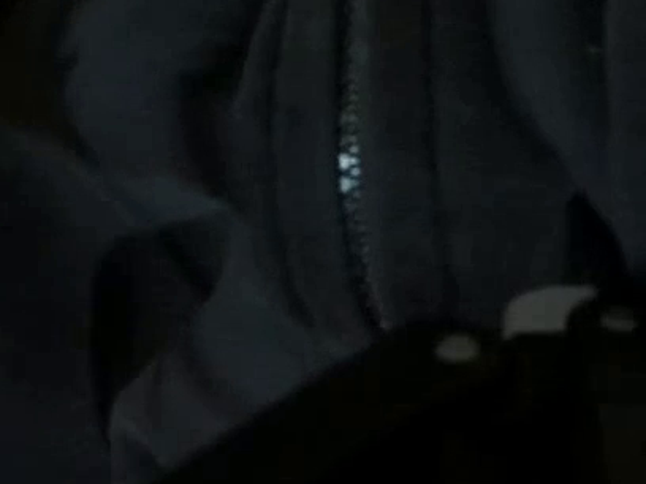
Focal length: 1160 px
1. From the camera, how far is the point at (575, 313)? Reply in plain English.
In this image, the depth of the point at (575, 313) is roughly 5.1 inches.
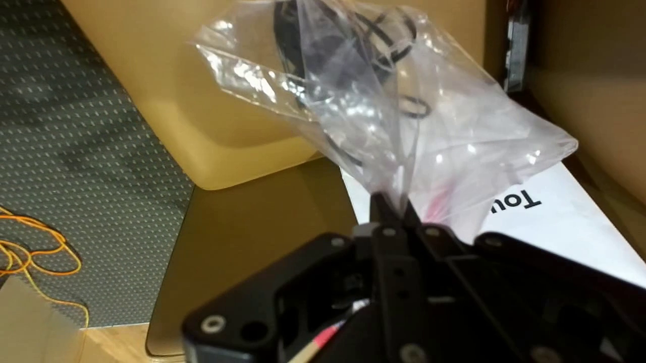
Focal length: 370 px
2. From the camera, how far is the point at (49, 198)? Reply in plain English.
In this image, the depth of the point at (49, 198) is roughly 44.9 inches.
